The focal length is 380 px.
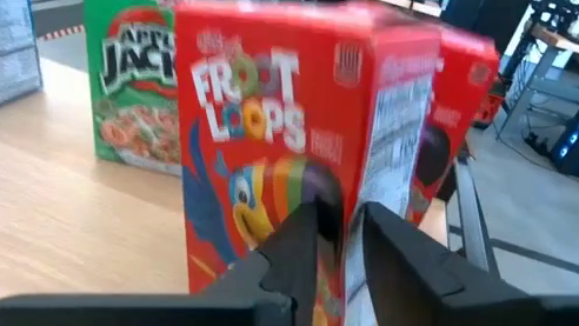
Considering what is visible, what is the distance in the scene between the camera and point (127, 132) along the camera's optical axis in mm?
223

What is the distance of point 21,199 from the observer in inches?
7.52

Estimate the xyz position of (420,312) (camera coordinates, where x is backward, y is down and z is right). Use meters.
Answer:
(-0.070, 0.028, 0.024)

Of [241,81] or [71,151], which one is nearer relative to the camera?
[241,81]

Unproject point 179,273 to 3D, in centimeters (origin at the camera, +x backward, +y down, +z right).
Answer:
(-17.1, 4.9, -4.9)

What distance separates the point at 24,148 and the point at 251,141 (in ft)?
0.625

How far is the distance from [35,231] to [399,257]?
17.0cm

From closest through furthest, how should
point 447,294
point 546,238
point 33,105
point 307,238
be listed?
point 447,294 → point 307,238 → point 33,105 → point 546,238

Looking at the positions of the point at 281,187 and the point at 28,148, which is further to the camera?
the point at 28,148

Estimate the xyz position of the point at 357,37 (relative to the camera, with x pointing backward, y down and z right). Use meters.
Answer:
(-0.077, -0.026, 0.014)

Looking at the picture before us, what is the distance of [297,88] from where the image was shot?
0.290 feet

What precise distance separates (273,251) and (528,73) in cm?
375.3

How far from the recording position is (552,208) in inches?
81.70

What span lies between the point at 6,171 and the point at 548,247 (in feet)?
6.987

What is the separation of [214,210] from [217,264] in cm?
2.1

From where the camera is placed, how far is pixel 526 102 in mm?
2859

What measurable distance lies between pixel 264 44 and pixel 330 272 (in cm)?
6.1

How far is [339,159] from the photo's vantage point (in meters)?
0.090

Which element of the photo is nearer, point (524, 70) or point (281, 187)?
point (281, 187)

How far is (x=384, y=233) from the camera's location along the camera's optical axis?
0.085 metres

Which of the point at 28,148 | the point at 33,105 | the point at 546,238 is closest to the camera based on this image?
the point at 28,148

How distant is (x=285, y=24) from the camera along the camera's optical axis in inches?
3.29

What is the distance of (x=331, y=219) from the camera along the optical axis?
3.80 inches
